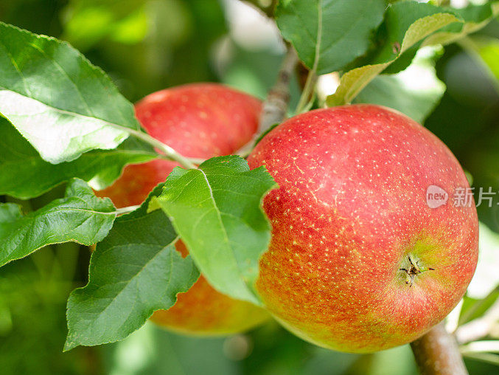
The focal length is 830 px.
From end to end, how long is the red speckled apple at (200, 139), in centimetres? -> 8.7 cm
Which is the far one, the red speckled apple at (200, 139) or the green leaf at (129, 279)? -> the red speckled apple
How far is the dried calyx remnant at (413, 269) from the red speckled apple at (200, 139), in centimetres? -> 9.4 cm
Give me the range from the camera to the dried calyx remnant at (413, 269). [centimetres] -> 23.3 cm
